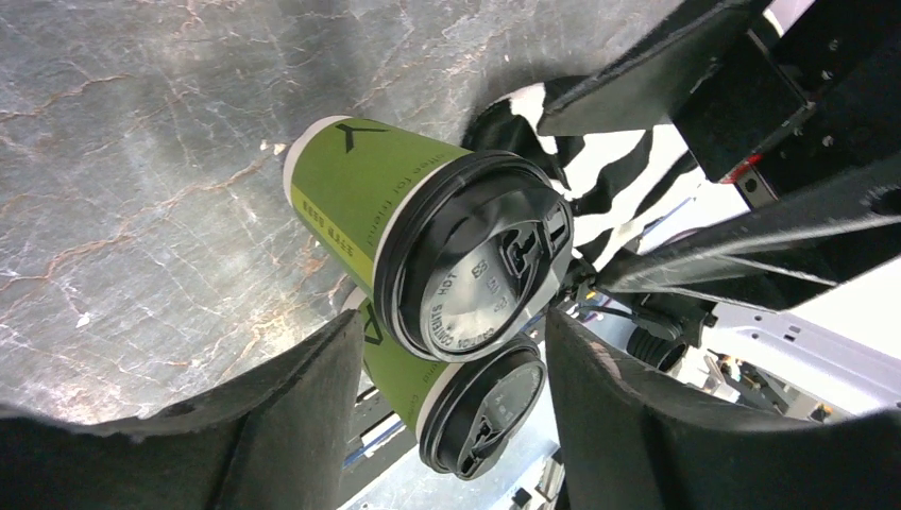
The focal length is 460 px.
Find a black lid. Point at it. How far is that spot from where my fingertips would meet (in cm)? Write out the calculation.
Where the fingertips would meet: at (452, 314), depth ≈ 14.9 cm
Black lid: at (477, 252), depth ≈ 16.0 cm
Ahead = object depth − fingertip depth = 16.0 − 14.9 = 1.1 cm
Right of the fingertips ≈ 0.9 cm
Down from the fingertips ≈ -2.0 cm
Total distance = √(ahead² + right² + down²) = √(1.1² + 0.9² + (-2.0)²) = 2.5 cm
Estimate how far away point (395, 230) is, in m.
0.158
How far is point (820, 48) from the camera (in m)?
0.174
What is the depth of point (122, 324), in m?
0.205
